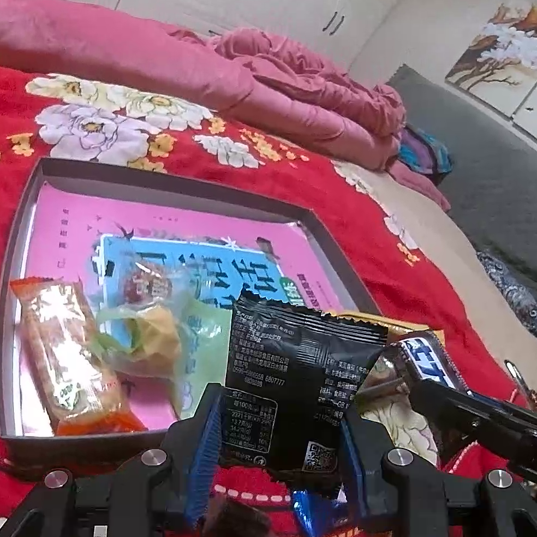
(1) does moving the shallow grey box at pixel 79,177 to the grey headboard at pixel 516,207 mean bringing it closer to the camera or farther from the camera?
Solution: Farther
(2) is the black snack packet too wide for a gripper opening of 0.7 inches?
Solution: Yes
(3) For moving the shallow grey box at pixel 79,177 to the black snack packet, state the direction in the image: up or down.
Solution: Down
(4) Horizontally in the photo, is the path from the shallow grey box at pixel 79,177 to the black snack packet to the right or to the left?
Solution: Right
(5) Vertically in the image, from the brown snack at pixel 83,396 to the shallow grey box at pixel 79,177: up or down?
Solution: Up
